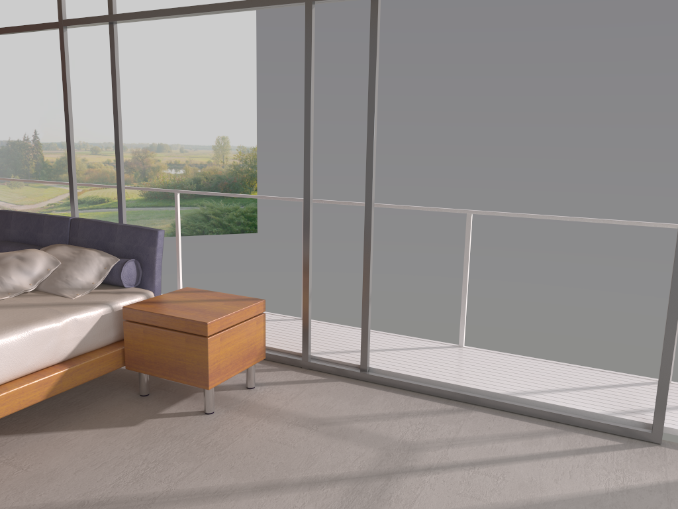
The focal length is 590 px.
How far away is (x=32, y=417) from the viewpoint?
10.7 feet

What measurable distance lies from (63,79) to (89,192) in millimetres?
19109

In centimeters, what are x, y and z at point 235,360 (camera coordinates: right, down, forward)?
(-60, 62, 343)

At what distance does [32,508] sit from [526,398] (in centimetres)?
260

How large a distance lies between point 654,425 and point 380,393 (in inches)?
59.7

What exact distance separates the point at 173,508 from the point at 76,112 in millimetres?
22038

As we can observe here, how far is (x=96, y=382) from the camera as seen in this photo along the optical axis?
3741mm

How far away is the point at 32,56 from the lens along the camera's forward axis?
20.7 m

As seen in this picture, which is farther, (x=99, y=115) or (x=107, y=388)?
(x=99, y=115)

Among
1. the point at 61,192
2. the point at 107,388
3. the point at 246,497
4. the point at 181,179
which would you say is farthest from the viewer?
the point at 181,179

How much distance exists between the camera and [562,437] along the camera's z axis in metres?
3.15

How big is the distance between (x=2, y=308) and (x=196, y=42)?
21.6 meters

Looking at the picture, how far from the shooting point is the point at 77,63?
21.3 metres

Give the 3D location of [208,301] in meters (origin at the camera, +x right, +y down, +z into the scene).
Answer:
(-0.79, 0.29, 3.57)

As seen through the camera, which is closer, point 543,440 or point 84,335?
point 543,440

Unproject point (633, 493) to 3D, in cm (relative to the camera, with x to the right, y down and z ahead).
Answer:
(133, 108, 266)

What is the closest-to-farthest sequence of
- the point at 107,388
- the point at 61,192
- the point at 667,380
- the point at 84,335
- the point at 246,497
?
the point at 246,497, the point at 667,380, the point at 84,335, the point at 107,388, the point at 61,192

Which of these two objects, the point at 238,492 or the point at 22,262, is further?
the point at 22,262

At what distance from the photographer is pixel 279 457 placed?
2896mm

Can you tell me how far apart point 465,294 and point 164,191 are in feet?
9.43

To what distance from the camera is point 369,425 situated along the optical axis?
10.6 feet

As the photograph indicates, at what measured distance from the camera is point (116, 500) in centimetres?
252

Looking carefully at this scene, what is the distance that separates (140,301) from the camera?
354 centimetres
